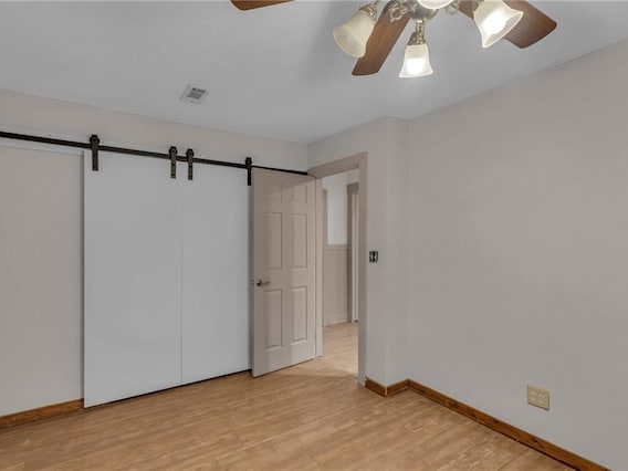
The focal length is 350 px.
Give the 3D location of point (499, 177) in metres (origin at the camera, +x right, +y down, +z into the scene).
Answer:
(1.28, -0.40, 2.43)

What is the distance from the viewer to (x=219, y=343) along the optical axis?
3340mm

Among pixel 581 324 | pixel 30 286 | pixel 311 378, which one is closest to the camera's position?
pixel 581 324

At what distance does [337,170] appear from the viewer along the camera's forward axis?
348 cm

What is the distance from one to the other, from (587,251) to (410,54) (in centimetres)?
152

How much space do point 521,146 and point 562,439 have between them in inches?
71.3

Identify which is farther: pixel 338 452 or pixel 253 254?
pixel 253 254

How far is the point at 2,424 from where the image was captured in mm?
2437

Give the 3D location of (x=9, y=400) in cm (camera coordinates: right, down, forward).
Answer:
(-212, 115, 246)

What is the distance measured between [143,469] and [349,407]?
4.77 ft

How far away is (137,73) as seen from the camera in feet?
7.32

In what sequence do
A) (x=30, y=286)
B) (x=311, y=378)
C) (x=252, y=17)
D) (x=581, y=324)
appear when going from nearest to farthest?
(x=252, y=17), (x=581, y=324), (x=30, y=286), (x=311, y=378)

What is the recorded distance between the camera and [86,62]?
82.4 inches

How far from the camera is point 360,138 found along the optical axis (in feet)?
10.5

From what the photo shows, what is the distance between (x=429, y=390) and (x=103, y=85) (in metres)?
3.34

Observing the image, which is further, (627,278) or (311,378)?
(311,378)

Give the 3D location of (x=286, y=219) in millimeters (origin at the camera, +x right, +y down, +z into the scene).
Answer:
(-277, -166, 3619)

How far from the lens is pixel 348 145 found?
3.34m

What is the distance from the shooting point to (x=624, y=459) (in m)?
1.84

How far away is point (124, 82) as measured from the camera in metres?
2.35

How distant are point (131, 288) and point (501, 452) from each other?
2.90m

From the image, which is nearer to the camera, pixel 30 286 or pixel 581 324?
pixel 581 324

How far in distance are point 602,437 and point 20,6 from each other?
362 centimetres
